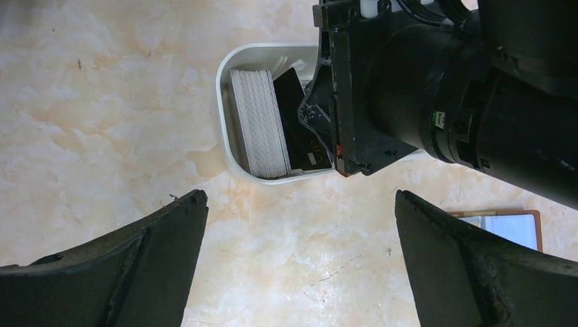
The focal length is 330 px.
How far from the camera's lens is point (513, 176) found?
0.110m

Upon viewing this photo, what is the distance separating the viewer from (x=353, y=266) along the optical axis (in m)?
0.323

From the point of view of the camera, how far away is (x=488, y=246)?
0.273 feet

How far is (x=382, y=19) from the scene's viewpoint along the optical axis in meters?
0.144

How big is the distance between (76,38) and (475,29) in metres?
0.302

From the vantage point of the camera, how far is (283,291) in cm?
30.4

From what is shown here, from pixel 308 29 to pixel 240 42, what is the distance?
73 mm

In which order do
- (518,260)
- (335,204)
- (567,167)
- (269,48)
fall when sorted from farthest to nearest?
(335,204) → (269,48) → (567,167) → (518,260)

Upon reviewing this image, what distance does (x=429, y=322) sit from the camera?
0.109 meters

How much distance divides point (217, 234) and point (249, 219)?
0.031 meters

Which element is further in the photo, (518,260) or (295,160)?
(295,160)

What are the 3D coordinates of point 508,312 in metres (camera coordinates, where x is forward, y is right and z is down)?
(0.067, 0.046, 0.031)

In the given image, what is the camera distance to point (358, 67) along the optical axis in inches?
5.83

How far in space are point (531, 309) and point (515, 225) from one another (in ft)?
1.209

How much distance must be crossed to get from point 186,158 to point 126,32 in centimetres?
12.3

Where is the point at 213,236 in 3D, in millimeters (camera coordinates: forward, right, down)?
(293, -67, 64)

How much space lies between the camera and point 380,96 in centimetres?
14.9

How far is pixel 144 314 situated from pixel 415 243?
0.093 m

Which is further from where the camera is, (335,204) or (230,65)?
(335,204)

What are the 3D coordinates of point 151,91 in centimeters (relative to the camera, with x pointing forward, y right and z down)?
(29.0, -12.1, -6.3)

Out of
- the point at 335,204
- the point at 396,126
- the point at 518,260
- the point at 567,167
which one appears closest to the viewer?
the point at 518,260

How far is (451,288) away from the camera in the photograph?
0.305 ft

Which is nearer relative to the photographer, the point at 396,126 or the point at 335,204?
the point at 396,126
